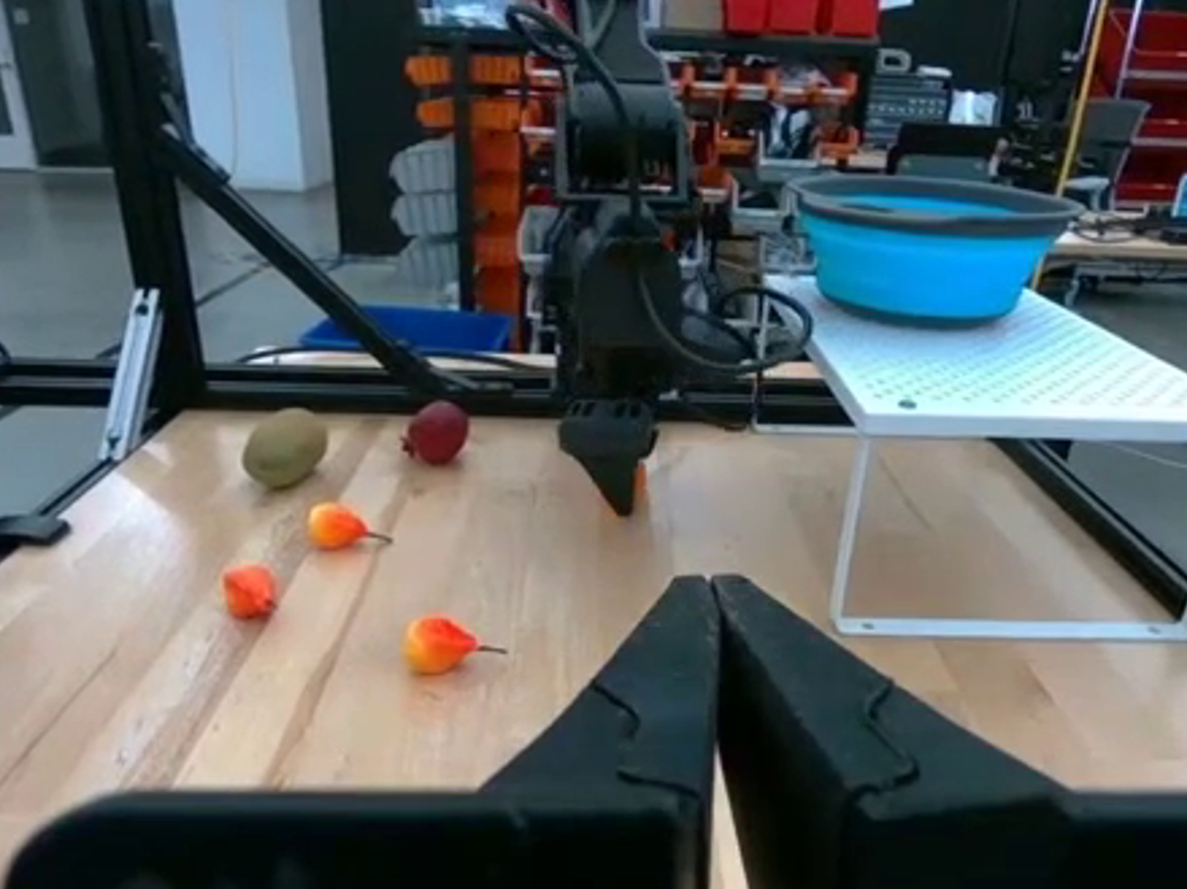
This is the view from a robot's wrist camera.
(1) Starting from the middle of the photo, should the arm slide right or left to avoid the white rack near [1028, 376]?
Solution: Left
(2) Was the camera aimed too far right to have the fruit near [287, 439] centred?
Solution: Yes
(3) If the robot turns its camera a little to the right, does the fruit near [287, 439] move toward the middle of the view?
Solution: No
